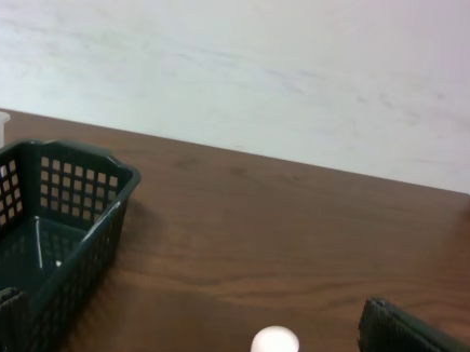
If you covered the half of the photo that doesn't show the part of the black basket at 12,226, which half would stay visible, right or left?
left

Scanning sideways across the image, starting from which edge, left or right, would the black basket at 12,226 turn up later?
right

